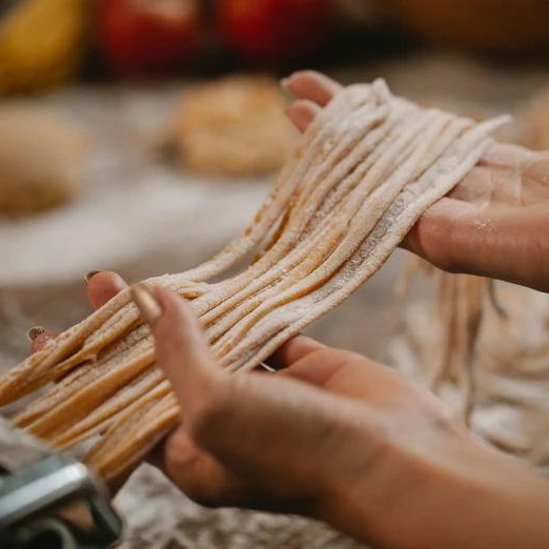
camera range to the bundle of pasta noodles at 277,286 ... 43.4 cm
